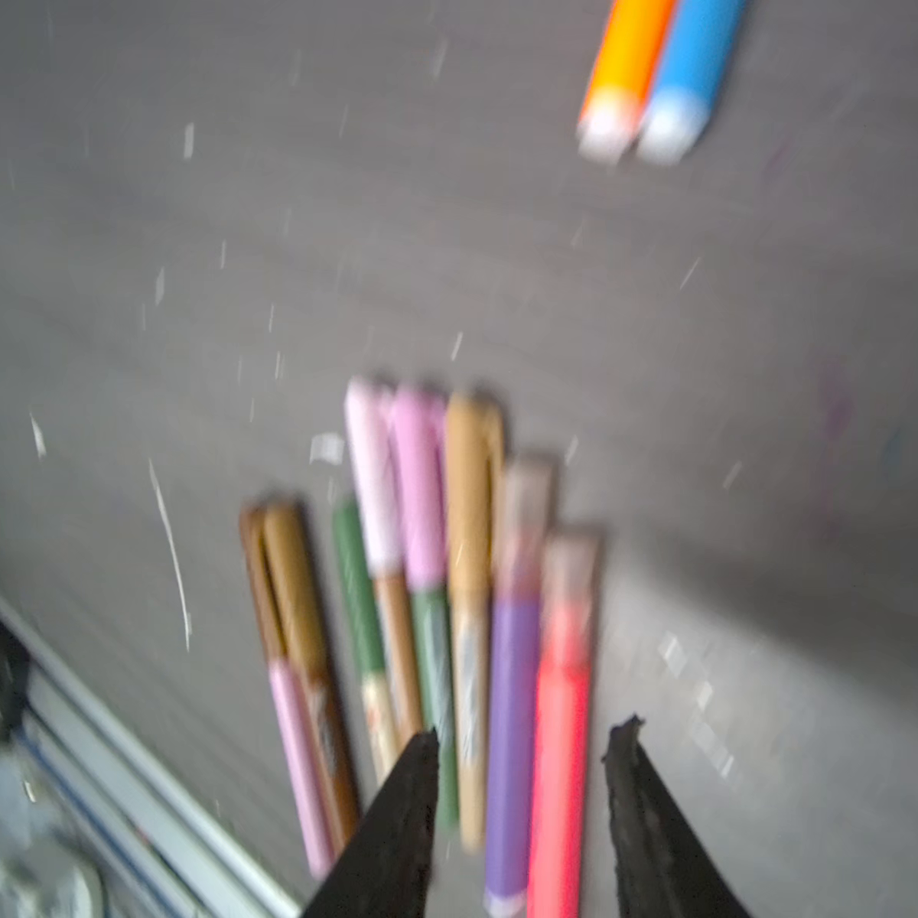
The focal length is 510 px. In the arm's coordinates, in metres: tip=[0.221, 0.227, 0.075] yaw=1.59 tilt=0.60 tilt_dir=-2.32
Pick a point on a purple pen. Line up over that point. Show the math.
Purple pen: at (510, 698)
Where the gripper would land: (620, 631)
Error right in the image ≈ -0.030 m
Error up in the image ≈ -0.018 m
Image right, in the arm's axes = (cos(yaw), sin(yaw)) = (cos(1.59), sin(1.59)) = (-0.019, 1.000)
Image up, in the arm's axes = (-sin(yaw), cos(yaw)) = (-1.000, -0.019)
Move = error right × image right + error up × image up = -0.030 × (-0.019, 1.000) + (-0.018) × (-1.000, -0.019) = (0.019, -0.030) m
Goal = tip + move = (0.221, 0.227) + (0.019, -0.030) = (0.240, 0.197) m
Distance to move = √(0.019² + (-0.030)²) = 0.036 m
Lined up before moving (within 0.02 m)? 0.036 ≥ 0.02, so no
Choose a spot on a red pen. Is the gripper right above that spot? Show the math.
Red pen: at (562, 716)
Where the gripper would land: (620, 631)
Error right in the image ≈ -0.013 m
Error up in the image ≈ -0.021 m
Image right, in the arm's axes = (cos(yaw), sin(yaw)) = (cos(1.59), sin(1.59)) = (-0.019, 1.000)
Image up, in the arm's axes = (-sin(yaw), cos(yaw)) = (-1.000, -0.019)
Move = error right × image right + error up × image up = -0.013 × (-0.019, 1.000) + (-0.021) × (-1.000, -0.019) = (0.021, -0.013) m
Goal = tip + move = (0.221, 0.227) + (0.021, -0.013) = (0.242, 0.214) m
Distance to move = √(0.021² + (-0.013)²) = 0.025 m
Lined up (within 0.02 m)? 0.025 ≥ 0.02, so no
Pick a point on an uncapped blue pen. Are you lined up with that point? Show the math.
Uncapped blue pen: at (686, 71)
Where the gripper would land: (620, 631)
Error right in the image ≈ 0.020 m
Error up in the image ≈ 0.136 m
Image right, in the arm's axes = (cos(yaw), sin(yaw)) = (cos(1.59), sin(1.59)) = (-0.019, 1.000)
Image up, in the arm's axes = (-sin(yaw), cos(yaw)) = (-1.000, -0.019)
Move = error right × image right + error up × image up = 0.020 × (-0.019, 1.000) + 0.136 × (-1.000, -0.019) = (-0.136, 0.017) m
Goal = tip + move = (0.221, 0.227) + (-0.136, 0.017) = (0.085, 0.244) m
Distance to move = √((-0.136)² + 0.017²) = 0.137 m
Lined up (within 0.02 m)? 0.137 ≥ 0.02, so no
